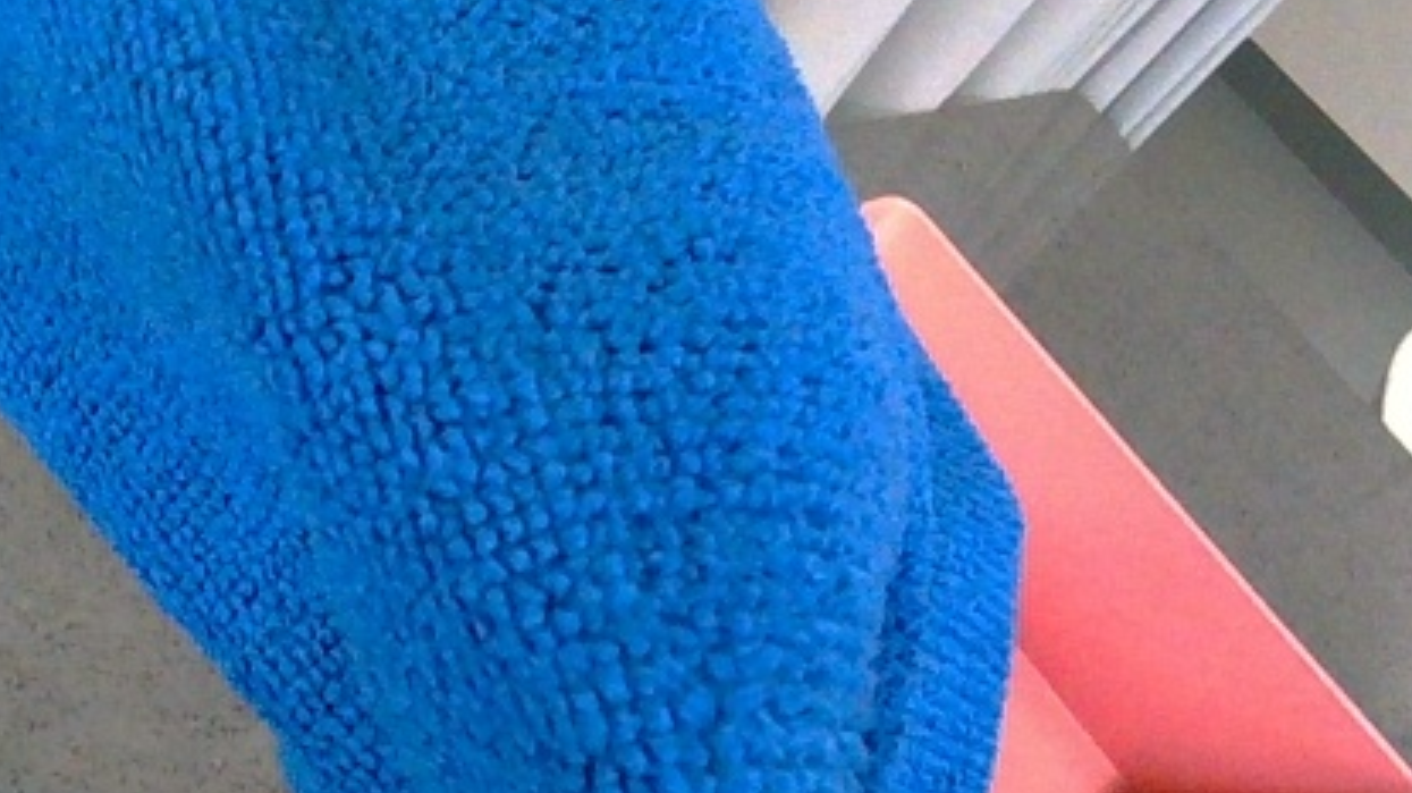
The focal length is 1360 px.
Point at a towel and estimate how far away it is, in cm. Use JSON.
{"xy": [386, 219], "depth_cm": 9.1}
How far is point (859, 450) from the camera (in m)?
0.08
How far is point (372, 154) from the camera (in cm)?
9.5
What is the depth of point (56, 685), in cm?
43.6
